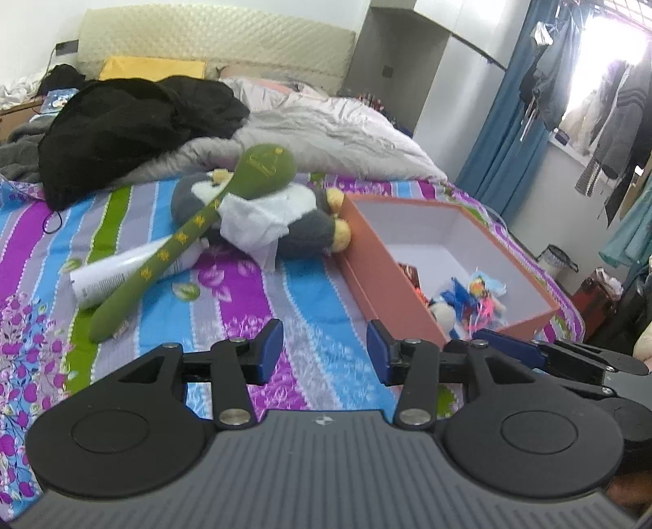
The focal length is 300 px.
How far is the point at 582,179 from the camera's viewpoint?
1210mm

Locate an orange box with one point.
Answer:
(391, 281)

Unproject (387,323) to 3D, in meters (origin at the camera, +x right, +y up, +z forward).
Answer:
(0.088, -0.097, 0.420)

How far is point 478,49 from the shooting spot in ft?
5.27

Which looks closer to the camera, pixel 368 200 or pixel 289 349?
pixel 289 349

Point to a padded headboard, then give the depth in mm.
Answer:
(216,45), 1435 mm

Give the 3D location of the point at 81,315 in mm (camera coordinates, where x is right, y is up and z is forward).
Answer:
(-347, -85, 325)

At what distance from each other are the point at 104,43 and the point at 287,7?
1.16m

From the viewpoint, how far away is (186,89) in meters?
0.81

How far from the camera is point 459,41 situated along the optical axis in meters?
1.54

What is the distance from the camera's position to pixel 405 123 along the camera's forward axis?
202.2cm

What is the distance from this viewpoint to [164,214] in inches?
20.86

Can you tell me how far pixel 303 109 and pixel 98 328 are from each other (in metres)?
1.07

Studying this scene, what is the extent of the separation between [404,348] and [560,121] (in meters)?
1.72

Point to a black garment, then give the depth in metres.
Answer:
[135,126], 0.497 metres

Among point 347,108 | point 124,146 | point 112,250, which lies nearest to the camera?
point 112,250

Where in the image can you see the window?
(609, 46)

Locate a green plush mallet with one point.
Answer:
(196, 228)

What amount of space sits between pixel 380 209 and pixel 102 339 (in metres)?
0.53

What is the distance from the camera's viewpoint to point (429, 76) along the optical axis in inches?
68.25

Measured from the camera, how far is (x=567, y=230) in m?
1.79

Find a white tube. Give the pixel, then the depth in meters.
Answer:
(118, 277), 0.353 meters

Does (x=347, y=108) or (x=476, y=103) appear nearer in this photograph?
(x=347, y=108)
